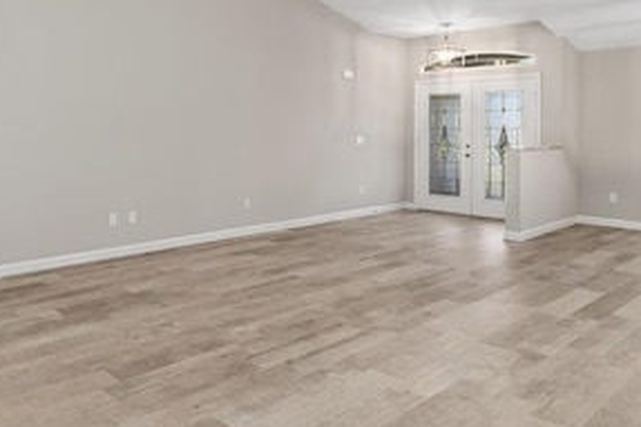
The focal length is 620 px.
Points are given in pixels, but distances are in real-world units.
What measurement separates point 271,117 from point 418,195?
3.41 m

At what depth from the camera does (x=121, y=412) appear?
3003 millimetres

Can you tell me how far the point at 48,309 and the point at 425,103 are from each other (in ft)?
23.1

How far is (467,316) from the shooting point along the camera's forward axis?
465 centimetres

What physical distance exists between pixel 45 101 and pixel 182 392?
11.2 feet

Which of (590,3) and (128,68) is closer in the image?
(128,68)

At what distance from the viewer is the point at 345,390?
132 inches

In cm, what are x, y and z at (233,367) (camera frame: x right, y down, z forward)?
(-51, 84, 357)

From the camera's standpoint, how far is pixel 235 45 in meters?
7.13

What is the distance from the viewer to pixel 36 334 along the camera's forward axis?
3.98 metres

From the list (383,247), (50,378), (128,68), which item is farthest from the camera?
(383,247)

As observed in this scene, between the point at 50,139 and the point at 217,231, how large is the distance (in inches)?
90.2

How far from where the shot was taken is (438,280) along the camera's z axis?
18.5 ft

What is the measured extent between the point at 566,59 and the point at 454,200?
2593 millimetres

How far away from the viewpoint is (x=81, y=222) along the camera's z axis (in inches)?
229

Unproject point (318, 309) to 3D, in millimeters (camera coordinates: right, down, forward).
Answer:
(-48, 677, 4711)

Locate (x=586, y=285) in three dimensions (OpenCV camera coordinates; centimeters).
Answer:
(219, 56, 565)

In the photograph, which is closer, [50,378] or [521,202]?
[50,378]

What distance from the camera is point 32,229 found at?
17.9ft

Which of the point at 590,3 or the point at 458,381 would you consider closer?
the point at 458,381

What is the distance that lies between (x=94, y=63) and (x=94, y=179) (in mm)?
1132

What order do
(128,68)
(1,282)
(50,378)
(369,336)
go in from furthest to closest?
(128,68) → (1,282) → (369,336) → (50,378)

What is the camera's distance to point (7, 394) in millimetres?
3135
